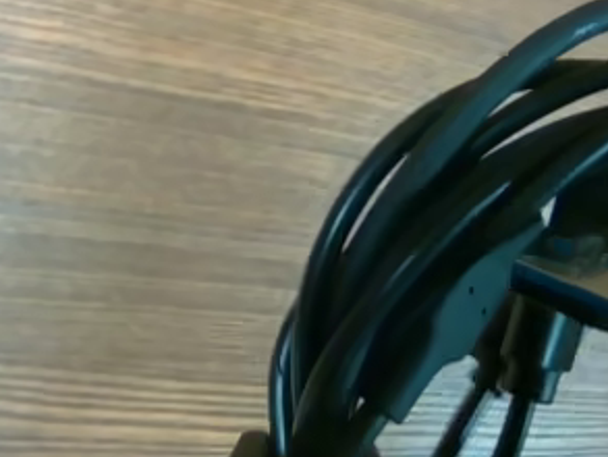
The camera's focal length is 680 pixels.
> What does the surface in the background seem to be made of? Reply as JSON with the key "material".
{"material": "wood or wood-effect laminate"}
> Please verify whether the lens is less than 400 mm from point column 108, row 144.
Yes
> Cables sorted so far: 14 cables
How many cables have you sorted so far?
I have sorted 14 cables so far.
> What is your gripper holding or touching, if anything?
Possibly the black cables; contact isn't clear
> Let me know the depth of the spot at column 590, row 281. Answer in mm. No need to be exact. Number only.
122
> Of the two, point column 156, row 150 and point column 463, row 300, which is closest to the camera?
point column 463, row 300
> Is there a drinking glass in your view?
No, there is no drinking glass in view.
> Estimate, in the real 3D scene, the distance from point column 573, row 169 to the spot at column 590, row 281. Answer in mm. No need to be exact. Number only.
28
